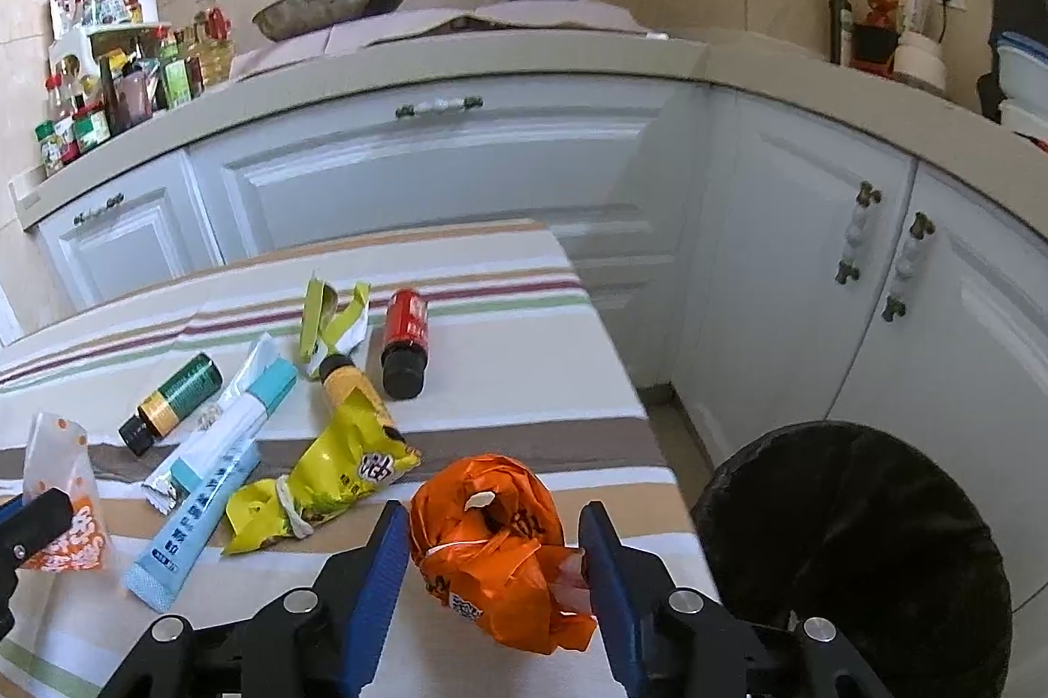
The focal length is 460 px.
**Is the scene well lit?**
Yes, the scene is bright enough to see the table and cabinets clearly.

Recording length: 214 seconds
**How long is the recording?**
The recording is 214 seconds long.

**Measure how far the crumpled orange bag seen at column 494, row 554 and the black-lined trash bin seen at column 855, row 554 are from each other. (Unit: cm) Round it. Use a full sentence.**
The actual distance between the crumpled orange bag seen at column 494, row 554 and the black-lined trash bin seen at column 855, row 554 is close to 36 centimeters.

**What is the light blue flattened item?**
It is a squeezable tube, with dark writing on it.

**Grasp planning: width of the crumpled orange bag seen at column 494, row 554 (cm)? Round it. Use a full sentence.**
Edge to edge, the crumpled orange bag seen at column 494, row 554 spans 4 centimeters.

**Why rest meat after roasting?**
Resting lets the juices settle so the meat stays moist when cut.

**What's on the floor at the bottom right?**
A black-lined trash bin

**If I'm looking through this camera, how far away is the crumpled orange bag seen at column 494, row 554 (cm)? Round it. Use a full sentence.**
The distance between the camera and the crumpled orange bag seen at column 494, row 554 comes out to 10 centimeters.

